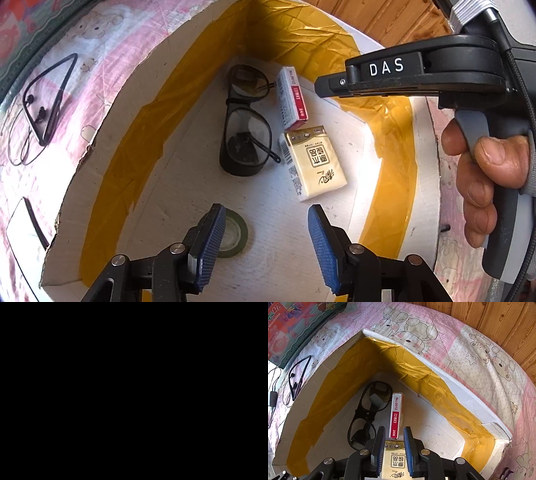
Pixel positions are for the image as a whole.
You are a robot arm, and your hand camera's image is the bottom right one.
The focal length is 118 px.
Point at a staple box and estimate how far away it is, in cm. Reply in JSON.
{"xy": [396, 415], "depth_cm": 17.0}
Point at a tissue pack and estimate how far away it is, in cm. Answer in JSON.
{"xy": [395, 462], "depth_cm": 16.6}
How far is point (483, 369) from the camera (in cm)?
20.4
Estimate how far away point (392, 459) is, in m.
0.169
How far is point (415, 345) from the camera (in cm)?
25.2
